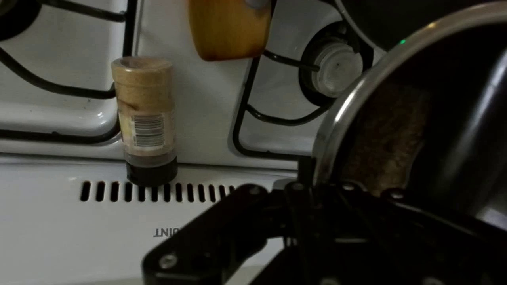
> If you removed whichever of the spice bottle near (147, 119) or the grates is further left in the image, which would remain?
The spice bottle.
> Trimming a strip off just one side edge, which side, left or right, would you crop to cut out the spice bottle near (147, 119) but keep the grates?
Right.
